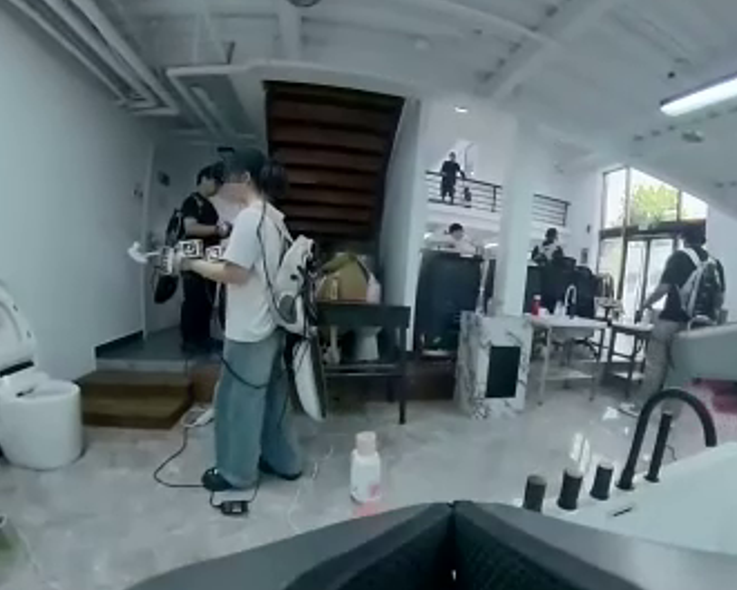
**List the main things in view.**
People, backpacks, toilet, bottle, staircase, tables, faucet, white basin, railing, windows

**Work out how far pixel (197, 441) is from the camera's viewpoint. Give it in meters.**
approx. 1.88 meters

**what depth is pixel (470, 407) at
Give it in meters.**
approx. 2.38 meters

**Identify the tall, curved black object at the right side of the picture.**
It is a black faucet beside a white basin.

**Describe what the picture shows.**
Several people, some wearing backpacks, stand in a bright, white-walled room with bathroom fixtures, tables, a staircase and an upper balcony.

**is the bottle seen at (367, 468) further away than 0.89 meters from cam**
no

